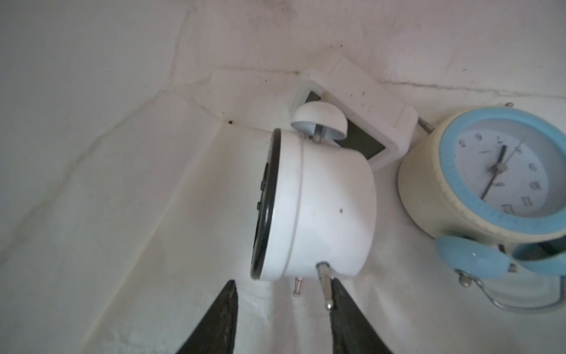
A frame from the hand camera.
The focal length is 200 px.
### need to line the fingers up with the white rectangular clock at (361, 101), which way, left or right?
From what I can see, right.

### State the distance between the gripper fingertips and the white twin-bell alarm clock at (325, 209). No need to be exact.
Approximately 4 centimetres.

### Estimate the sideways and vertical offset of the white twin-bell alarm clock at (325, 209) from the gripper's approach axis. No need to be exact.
Shift 2 centimetres right and 4 centimetres up.

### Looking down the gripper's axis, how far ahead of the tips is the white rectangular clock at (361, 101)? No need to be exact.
6 centimetres forward.

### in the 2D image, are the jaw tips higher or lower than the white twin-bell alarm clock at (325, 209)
In the 2D image, the jaw tips appear lower than the white twin-bell alarm clock at (325, 209).

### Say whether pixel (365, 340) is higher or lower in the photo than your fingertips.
In the photo, pixel (365, 340) appears lower than the fingertips.

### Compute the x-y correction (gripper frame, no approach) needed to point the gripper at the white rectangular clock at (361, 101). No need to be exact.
Move the gripper 5 centimetres right and 7 centimetres up.

